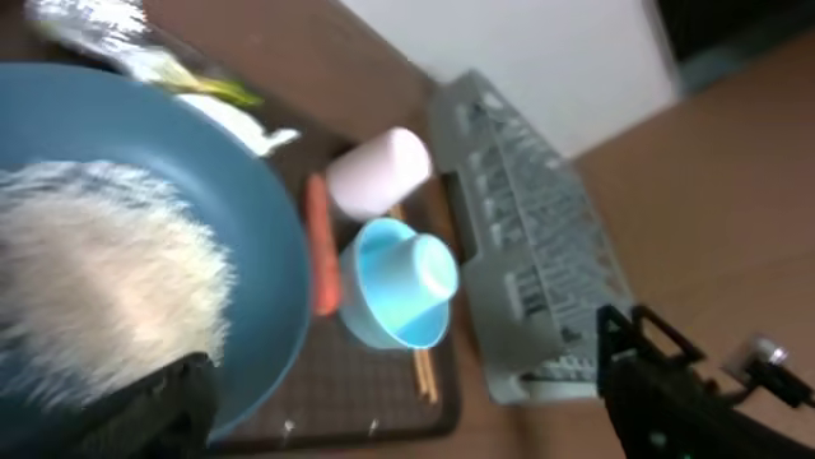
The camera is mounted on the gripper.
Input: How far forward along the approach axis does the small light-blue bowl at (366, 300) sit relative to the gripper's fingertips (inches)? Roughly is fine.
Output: Approx. 7in.
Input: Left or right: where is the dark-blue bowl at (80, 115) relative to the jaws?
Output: Left!
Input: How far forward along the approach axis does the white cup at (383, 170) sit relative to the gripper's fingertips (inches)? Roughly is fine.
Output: Approximately 12in.
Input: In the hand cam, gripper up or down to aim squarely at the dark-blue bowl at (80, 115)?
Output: Up, in the camera frame.
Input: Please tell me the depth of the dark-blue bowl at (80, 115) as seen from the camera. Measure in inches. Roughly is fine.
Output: The dark-blue bowl at (80, 115) sits about 9in away.
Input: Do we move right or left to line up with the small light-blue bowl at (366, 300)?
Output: Hmm, left.
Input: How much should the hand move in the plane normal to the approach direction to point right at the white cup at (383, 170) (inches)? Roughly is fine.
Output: The sideways and vertical offset from the gripper's axis to the white cup at (383, 170) is 1in to the left and 2in down.
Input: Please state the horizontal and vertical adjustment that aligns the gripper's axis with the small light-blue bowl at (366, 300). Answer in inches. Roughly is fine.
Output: Aligning the claw with the small light-blue bowl at (366, 300) in the gripper's frame takes 1in to the left and 4in down.
